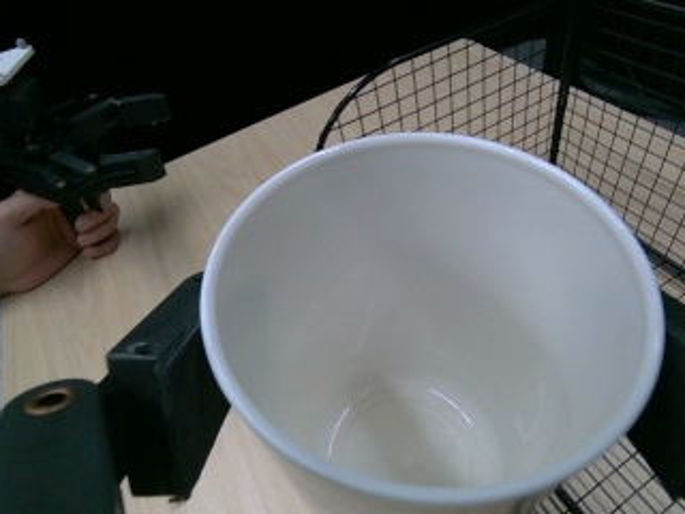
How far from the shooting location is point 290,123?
1.795 feet

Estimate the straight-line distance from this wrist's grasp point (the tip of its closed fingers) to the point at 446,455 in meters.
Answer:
0.044

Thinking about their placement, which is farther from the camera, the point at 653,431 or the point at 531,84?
the point at 531,84

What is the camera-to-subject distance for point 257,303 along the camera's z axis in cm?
8.1

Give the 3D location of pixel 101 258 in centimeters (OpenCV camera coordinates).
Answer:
(-22.6, 0.1, 44.7)

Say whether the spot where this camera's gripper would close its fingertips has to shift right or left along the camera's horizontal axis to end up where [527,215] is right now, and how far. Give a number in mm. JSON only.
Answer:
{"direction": "right", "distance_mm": 19}

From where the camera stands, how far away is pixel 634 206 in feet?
1.173

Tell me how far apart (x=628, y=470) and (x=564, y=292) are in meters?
0.225

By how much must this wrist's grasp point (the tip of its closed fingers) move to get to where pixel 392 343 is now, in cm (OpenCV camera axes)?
(-0.1, 1.6, 0.9)

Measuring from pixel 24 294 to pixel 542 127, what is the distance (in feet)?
1.676

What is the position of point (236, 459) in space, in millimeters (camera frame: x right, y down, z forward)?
(-66, 126, 292)

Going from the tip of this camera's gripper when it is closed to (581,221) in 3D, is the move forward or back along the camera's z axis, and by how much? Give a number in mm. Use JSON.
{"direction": "back", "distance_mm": 39}

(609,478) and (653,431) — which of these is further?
(609,478)

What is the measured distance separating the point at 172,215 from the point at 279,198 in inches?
16.67

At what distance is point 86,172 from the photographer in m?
0.338

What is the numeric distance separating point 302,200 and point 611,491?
0.827 ft

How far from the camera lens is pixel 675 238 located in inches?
12.94

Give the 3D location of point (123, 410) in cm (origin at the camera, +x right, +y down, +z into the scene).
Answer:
(-3.0, 2.1, 6.5)

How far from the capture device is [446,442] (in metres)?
0.117

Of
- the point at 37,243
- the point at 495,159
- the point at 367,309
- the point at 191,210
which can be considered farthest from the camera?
the point at 191,210

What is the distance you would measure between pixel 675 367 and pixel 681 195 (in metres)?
0.373

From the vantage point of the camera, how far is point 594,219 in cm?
7.1

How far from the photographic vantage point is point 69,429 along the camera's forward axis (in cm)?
5.6

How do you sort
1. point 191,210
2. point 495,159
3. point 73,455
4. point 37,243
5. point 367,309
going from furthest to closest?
point 191,210 → point 37,243 → point 367,309 → point 495,159 → point 73,455

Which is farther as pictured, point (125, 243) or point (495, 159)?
point (125, 243)

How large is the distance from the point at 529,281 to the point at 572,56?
0.932 ft

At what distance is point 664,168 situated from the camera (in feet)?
1.245
